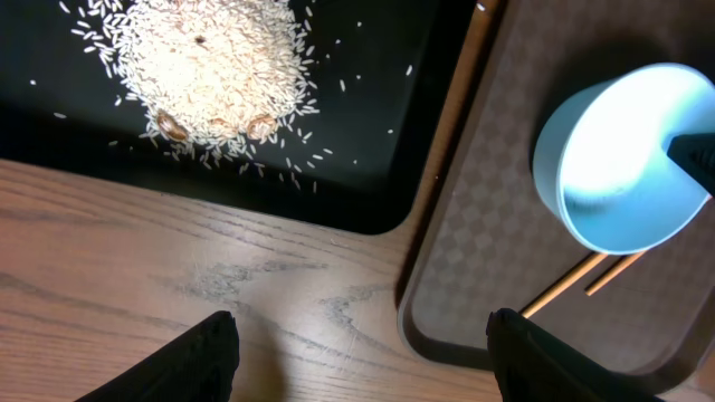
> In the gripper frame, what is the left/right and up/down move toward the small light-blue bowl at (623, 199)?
To line the gripper up with the small light-blue bowl at (623, 199) in its own frame, it should move 20.1 centimeters to the right and 4.6 centimeters down.
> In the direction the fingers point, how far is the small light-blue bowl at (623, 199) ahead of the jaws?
About 17.6 centimeters along the axis.
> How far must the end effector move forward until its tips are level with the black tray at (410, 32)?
Around 18.4 centimeters forward.
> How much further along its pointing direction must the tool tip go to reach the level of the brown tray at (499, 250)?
About 16.8 centimeters.
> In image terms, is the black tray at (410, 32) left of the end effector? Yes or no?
No
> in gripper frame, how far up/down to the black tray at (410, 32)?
For the arm to point straight at the black tray at (410, 32), its up/down shift in gripper coordinates is 6.7 centimeters up.
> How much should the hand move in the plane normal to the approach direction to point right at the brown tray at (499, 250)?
The sideways and vertical offset from the gripper's axis to the brown tray at (499, 250) is 11.0 centimeters to the right and 8.7 centimeters down.
